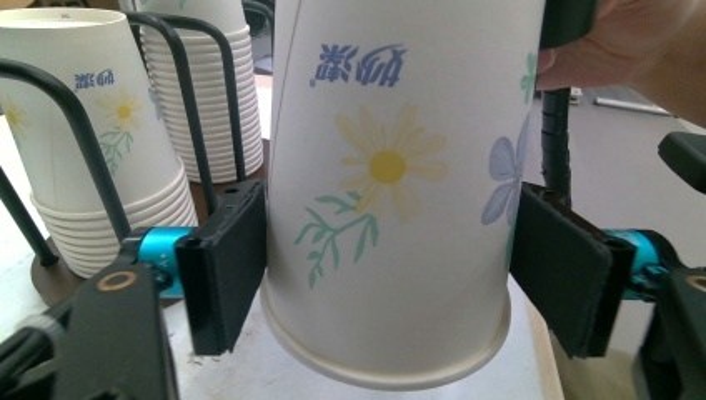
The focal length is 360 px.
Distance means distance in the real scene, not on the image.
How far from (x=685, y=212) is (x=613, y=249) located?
1686 millimetres

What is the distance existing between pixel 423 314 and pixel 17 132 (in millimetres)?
184

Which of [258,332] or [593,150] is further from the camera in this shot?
[593,150]

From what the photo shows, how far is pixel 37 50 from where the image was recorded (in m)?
0.136

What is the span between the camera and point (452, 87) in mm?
68

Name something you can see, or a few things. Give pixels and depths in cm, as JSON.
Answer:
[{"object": "cup stacks", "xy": [64, 157], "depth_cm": 15.6}]

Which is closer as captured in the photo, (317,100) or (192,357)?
(317,100)

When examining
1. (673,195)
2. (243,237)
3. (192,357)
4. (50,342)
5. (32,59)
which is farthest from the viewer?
(673,195)

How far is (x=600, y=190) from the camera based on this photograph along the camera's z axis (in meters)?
1.404

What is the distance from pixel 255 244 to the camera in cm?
9.2

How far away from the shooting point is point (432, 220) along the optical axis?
7.5 centimetres

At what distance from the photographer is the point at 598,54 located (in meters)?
0.181

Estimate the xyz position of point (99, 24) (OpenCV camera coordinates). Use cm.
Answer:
(-10.4, -7.2, 14.7)

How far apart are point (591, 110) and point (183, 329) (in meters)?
2.575

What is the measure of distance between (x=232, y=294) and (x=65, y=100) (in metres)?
0.106

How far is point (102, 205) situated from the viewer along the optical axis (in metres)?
0.169

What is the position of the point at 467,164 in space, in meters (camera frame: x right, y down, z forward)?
(0.023, -0.007, 0.073)

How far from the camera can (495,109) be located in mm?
72
